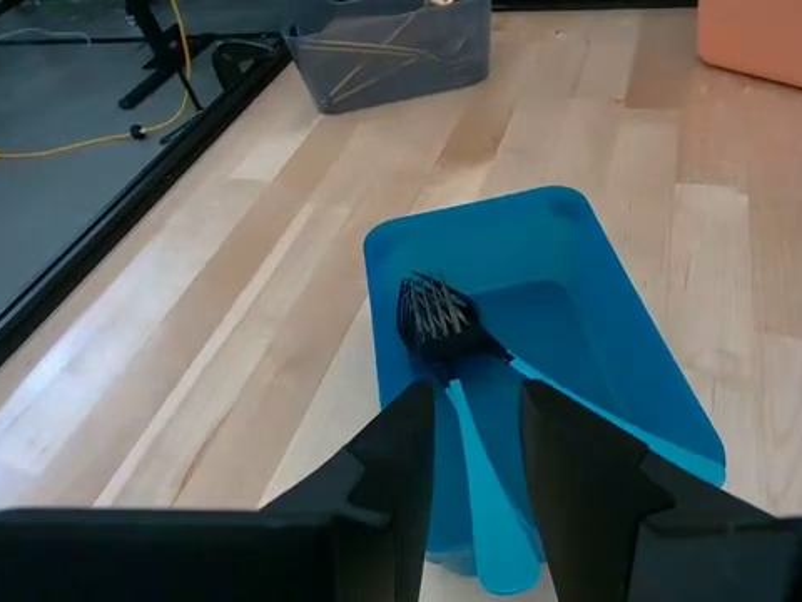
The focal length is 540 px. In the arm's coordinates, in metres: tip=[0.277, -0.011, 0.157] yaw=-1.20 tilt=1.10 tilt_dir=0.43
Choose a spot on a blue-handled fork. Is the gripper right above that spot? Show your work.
Blue-handled fork: pixel (436, 315)
Where the gripper would land: below the picture
Offset right in the picture ≈ -0.021 m
Offset up in the picture ≈ 0.150 m
Picture right, in the arm's axes = (cos(yaw), sin(yaw)) = (cos(-1.20), sin(-1.20)) = (0.362, -0.932)
Picture up, in the arm's axes = (-sin(yaw), cos(yaw)) = (0.932, 0.362)
Move = offset right · picture right + offset up · picture up = -0.021 · (0.362, -0.932) + 0.150 · (0.932, 0.362) = (0.132, 0.074) m
New position = tip + move = (0.277, -0.011) + (0.132, 0.074) = (0.409, 0.063) m
Length of the move = √(0.132² + 0.074²) = 0.151 m
Lined up (within 0.02 m)? 0.151 ≥ 0.02, so no
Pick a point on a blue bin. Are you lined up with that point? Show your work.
Blue bin: pixel (619, 335)
Where the gripper would land: below the picture
Offset right in the picture ≈ 0.074 m
Offset up in the picture ≈ 0.119 m
Picture right, in the arm's axes = (cos(yaw), sin(yaw)) = (cos(-1.20), sin(-1.20)) = (0.362, -0.932)
Picture up, in the arm's axes = (-sin(yaw), cos(yaw)) = (0.932, 0.362)
Move = offset right · picture right + offset up · picture up = 0.074 · (0.362, -0.932) + 0.119 · (0.932, 0.362) = (0.138, -0.026) m
New position = tip + move = (0.277, -0.011) + (0.138, -0.026) = (0.415, -0.037) m
Length of the move = √(0.138² + (-0.026)²) = 0.140 m
Lined up (within 0.02 m)? 0.140 ≥ 0.02, so no
